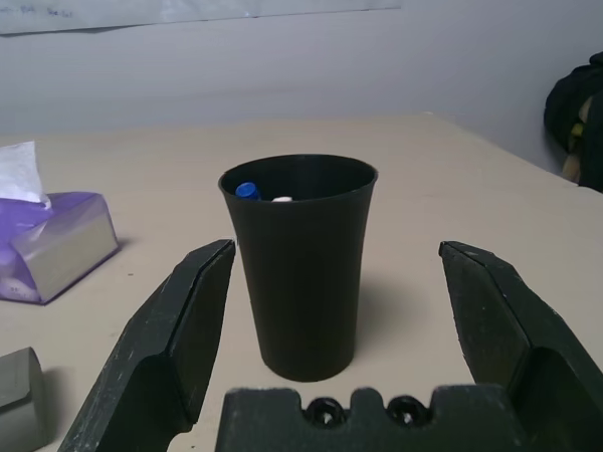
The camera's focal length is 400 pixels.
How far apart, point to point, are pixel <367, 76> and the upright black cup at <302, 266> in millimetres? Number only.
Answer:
1257
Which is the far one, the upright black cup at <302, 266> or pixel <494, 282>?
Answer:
upright black cup at <302, 266>
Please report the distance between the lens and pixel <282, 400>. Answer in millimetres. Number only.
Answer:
61
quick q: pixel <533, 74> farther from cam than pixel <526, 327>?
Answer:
yes
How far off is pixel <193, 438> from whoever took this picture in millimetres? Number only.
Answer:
198
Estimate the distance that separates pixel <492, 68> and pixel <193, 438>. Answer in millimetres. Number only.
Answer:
1485
